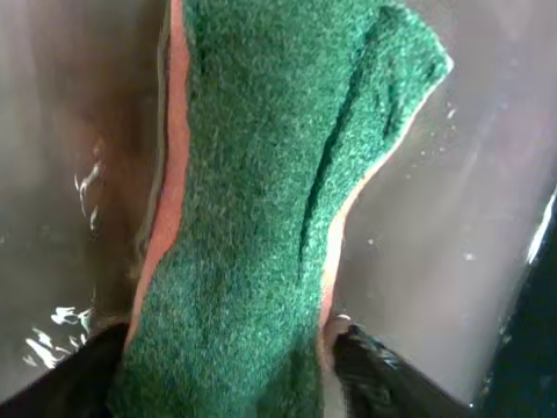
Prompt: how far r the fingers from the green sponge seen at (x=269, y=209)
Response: 4.3cm.

